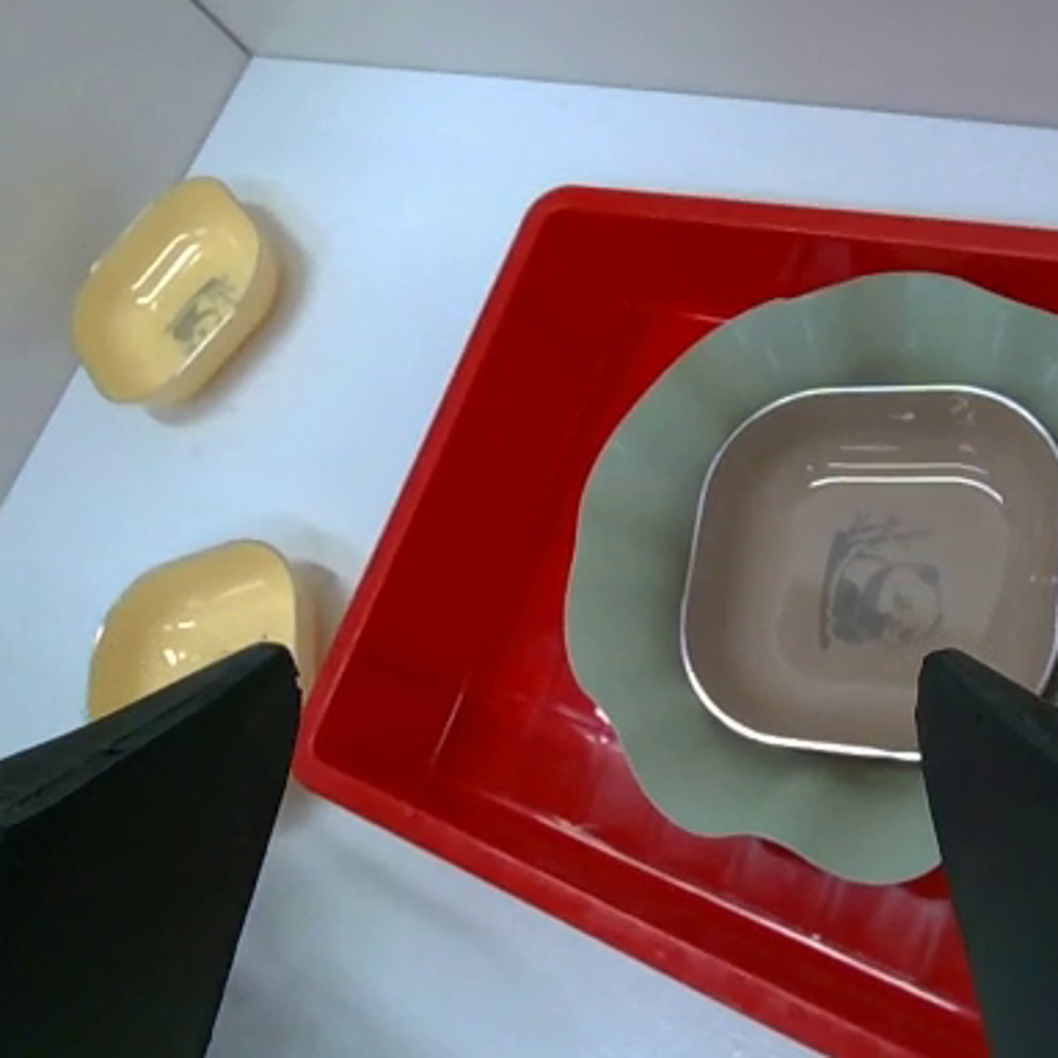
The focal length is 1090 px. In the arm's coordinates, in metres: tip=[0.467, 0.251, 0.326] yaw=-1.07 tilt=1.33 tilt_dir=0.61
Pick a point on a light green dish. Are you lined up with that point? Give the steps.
Light green dish: at (855, 816)
Where the gripper would land if lowered vertically: (970, 895)
Offset right in the picture ~ -0.027 m
Offset up in the picture ~ 0.022 m
Picture right, in the arm's axes = (cos(yaw), sin(yaw)) = (cos(-1.07), sin(-1.07)) = (0.480, -0.877)
Picture up, in the arm's axes = (-sin(yaw), cos(yaw)) = (0.877, 0.480)
Move = offset right * picture right + offset up * picture up = -0.027 * (0.480, -0.877) + 0.022 * (0.877, 0.480) = (0.006, 0.034) m
New position = tip + move = (0.467, 0.251) + (0.006, 0.034) = (0.473, 0.285) m
Distance to move = sqrt(0.006**2 + 0.034**2) = 0.035 m
Lined up (within 0.02 m)? 0.035 >= 0.02, so no
